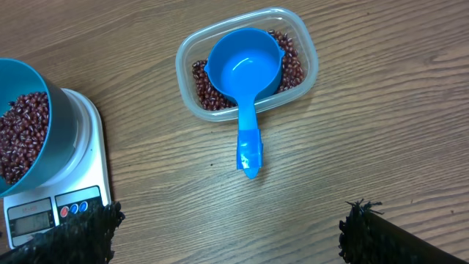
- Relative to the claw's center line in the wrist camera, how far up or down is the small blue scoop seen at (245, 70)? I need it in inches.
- Up by 0.5 inches
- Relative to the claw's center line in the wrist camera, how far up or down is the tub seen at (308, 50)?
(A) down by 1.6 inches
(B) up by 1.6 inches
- B
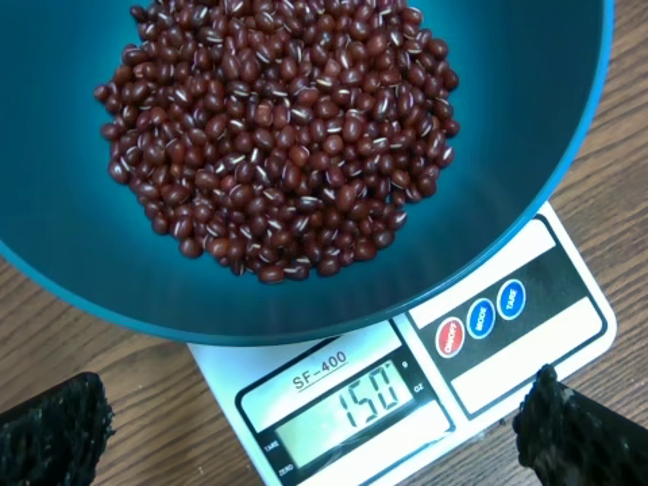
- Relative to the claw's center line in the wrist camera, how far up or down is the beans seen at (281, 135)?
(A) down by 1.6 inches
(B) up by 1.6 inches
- B
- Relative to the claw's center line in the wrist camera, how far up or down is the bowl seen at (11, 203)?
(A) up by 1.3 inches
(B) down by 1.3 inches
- A
